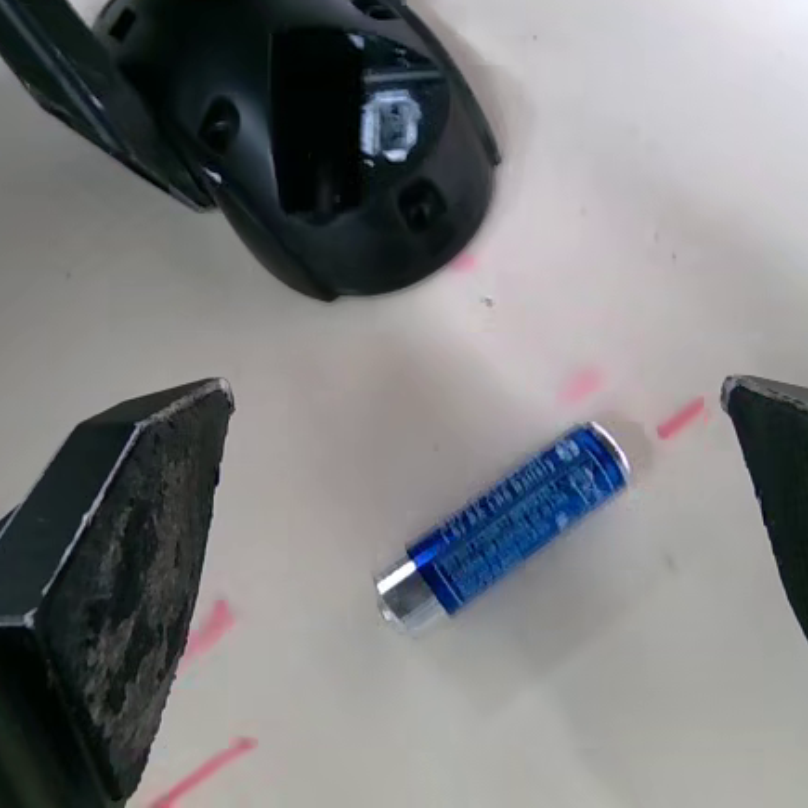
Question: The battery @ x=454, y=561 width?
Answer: 1.3cm

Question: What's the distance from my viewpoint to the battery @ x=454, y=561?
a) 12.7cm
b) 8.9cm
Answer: a

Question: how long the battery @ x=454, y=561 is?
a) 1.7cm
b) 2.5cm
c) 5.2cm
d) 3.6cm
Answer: c

